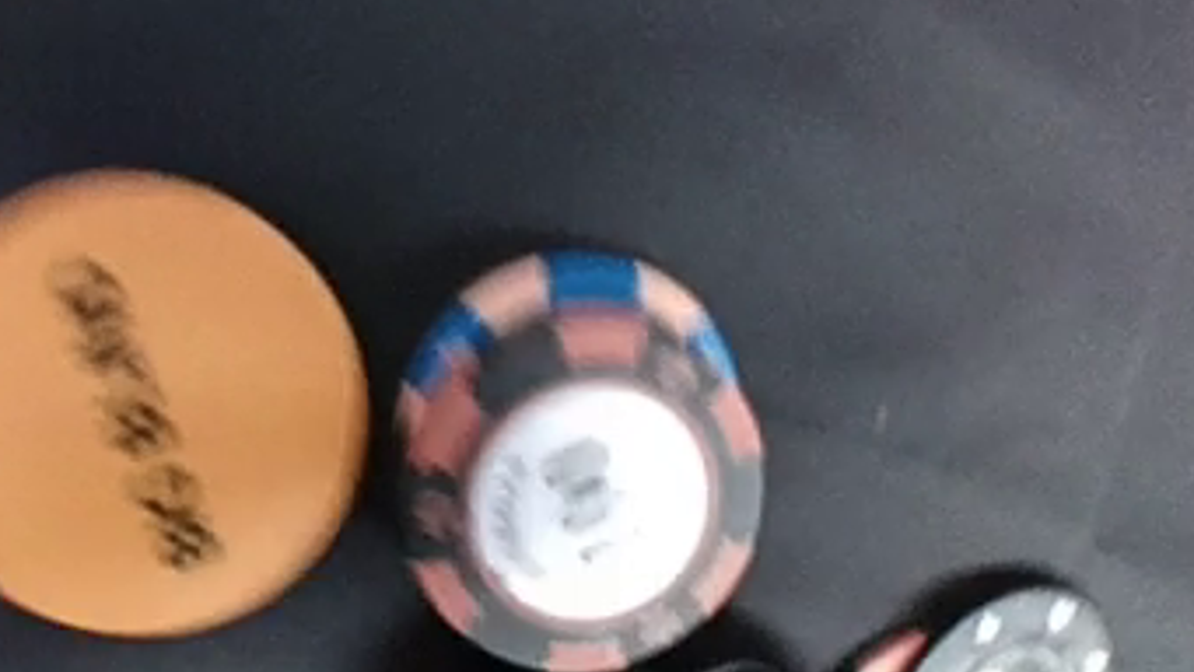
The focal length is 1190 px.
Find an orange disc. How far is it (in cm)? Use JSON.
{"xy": [127, 379], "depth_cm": 11.9}
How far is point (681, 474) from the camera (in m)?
0.125
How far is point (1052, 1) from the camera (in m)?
0.135
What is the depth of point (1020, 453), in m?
0.144
